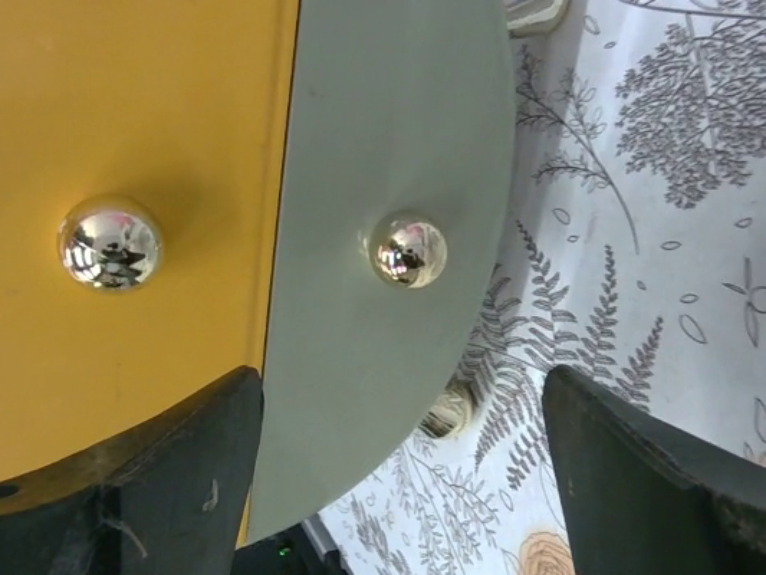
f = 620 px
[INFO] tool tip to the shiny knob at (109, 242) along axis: 1.5cm.
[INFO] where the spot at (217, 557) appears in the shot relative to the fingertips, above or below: Below.
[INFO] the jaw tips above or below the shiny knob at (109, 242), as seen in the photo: Below.
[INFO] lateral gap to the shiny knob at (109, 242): Left by 6.3cm.
